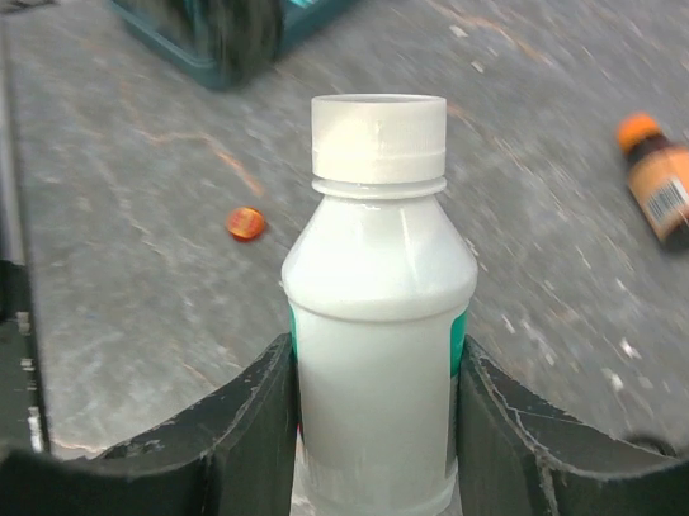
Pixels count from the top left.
Current distance from fingertips to the brown bottle, in inches? Roughly is fine. Tell me briefly.
Estimated at 11 in.
